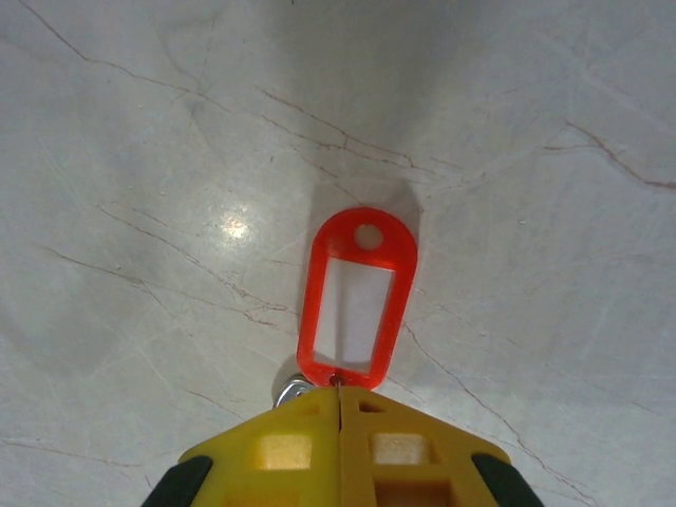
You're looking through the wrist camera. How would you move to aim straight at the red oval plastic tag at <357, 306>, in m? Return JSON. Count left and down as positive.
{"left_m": -0.004, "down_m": -0.021}
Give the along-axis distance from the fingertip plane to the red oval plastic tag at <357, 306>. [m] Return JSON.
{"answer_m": 0.011}
